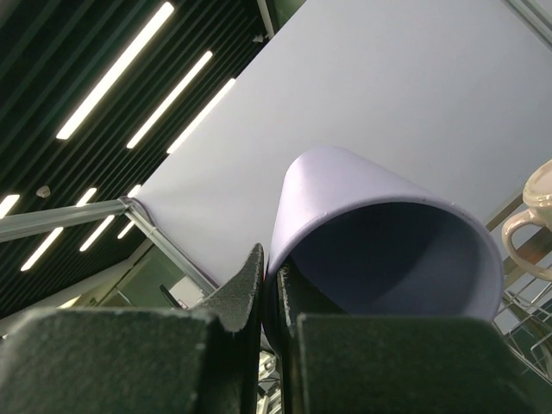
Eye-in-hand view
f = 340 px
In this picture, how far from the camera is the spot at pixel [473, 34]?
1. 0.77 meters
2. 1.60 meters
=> 1. 0.77 meters
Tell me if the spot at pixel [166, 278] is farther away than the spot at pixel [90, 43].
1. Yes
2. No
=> 1. Yes
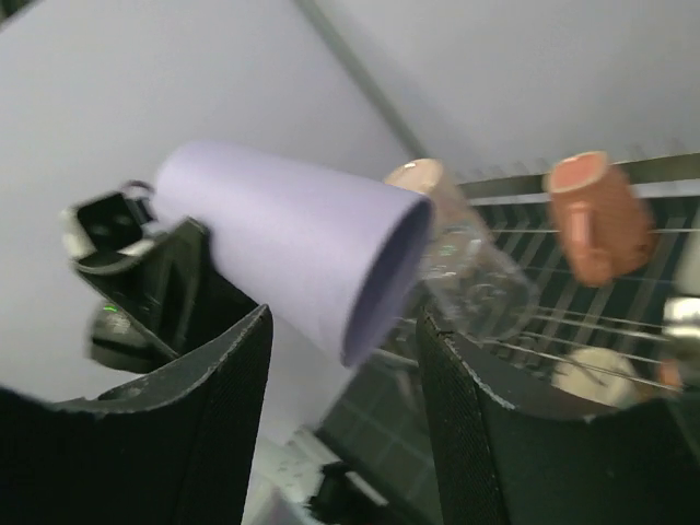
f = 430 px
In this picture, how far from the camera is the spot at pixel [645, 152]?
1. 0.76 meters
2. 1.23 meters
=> 1. 0.76 meters
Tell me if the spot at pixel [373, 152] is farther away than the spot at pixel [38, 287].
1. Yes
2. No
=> 1. Yes
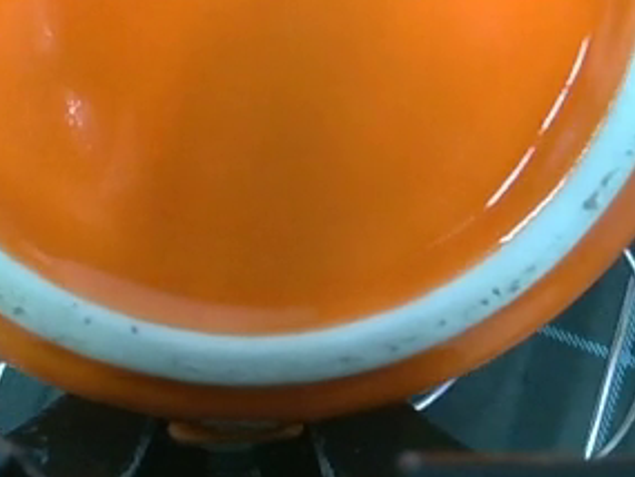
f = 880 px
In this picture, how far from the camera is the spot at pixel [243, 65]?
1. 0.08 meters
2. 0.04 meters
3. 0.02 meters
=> 1. 0.08 meters
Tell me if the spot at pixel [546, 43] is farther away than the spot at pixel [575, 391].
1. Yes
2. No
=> 2. No
